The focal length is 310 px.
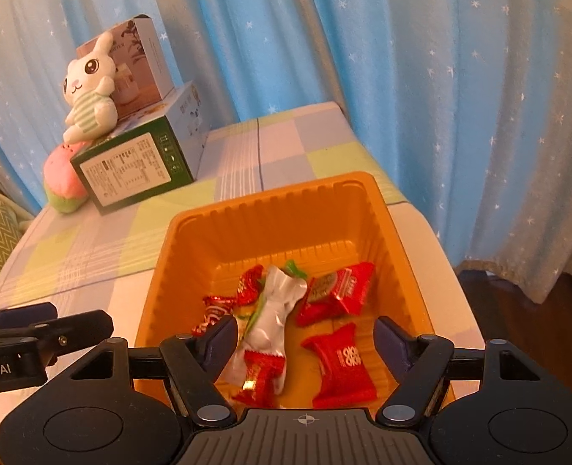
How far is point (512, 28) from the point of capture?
1.531 feet

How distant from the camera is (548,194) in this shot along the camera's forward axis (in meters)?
0.699

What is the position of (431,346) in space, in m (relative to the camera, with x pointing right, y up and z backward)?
(0.043, -0.034, -0.082)

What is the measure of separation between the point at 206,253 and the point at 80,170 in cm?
33.4

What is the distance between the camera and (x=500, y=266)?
997 millimetres

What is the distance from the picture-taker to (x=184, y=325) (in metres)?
0.272

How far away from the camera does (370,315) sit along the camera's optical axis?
0.262m

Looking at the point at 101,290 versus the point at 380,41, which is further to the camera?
the point at 380,41

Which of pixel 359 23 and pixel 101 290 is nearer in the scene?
pixel 101 290

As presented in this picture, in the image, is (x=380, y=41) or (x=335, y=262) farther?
(x=380, y=41)

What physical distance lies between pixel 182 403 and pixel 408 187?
0.899 meters

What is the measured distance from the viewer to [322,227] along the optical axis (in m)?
0.332

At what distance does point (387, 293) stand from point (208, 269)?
0.199 m

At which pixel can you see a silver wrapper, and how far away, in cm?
[275,313], 26.0 cm

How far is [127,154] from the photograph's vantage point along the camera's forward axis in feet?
1.537

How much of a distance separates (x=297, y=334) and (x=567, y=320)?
47.80 inches

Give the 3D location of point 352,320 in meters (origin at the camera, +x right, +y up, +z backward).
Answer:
(0.057, -0.076, -0.264)

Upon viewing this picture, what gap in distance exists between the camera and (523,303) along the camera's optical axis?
3.091 feet

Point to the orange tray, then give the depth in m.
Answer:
(273,224), 0.331 m
